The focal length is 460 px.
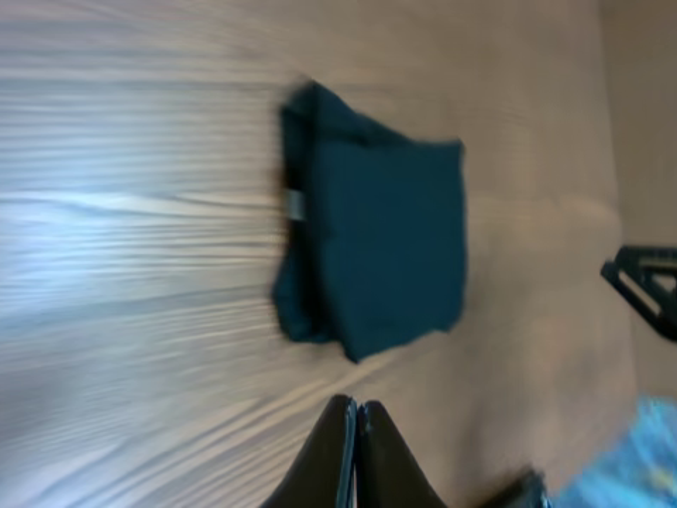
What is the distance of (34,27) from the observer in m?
0.29

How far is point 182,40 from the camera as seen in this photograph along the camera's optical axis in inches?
13.57

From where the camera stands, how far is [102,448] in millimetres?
296

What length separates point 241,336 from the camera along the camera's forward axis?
1.179ft

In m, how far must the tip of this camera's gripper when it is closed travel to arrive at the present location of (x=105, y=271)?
0.26

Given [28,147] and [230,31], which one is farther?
[230,31]

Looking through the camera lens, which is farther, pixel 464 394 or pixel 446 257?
pixel 464 394

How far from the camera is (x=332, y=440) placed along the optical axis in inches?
2.85

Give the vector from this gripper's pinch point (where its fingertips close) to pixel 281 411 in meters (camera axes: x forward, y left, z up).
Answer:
(0.282, 0.050, -0.095)

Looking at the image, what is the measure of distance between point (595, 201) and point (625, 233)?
135 millimetres

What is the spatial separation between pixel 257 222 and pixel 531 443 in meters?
0.49

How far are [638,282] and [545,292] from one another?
0.37 metres

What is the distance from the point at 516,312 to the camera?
1.974 ft

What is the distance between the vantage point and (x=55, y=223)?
28.8 centimetres

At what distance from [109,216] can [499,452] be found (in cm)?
51.1

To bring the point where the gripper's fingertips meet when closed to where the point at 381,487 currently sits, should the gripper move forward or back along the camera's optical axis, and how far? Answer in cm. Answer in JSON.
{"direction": "back", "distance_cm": 3.5}

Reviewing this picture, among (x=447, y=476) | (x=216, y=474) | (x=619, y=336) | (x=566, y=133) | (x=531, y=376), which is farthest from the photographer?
(x=619, y=336)

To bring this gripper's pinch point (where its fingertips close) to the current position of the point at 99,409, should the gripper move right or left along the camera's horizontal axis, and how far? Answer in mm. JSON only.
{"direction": "left", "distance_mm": 155}

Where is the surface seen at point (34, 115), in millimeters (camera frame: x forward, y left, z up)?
(285, 184, 85)

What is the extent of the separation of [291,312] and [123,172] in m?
0.16

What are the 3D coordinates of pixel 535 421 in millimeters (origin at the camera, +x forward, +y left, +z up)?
(616, -271, -230)

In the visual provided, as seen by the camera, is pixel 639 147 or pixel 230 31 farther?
pixel 639 147

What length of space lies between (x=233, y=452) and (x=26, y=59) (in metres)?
0.30

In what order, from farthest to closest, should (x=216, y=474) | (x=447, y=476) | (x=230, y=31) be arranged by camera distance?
(x=447, y=476), (x=230, y=31), (x=216, y=474)

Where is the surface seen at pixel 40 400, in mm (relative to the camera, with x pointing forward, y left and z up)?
(278, 177, -87)

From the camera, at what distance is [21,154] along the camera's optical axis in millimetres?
280

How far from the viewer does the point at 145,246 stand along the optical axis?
320 mm
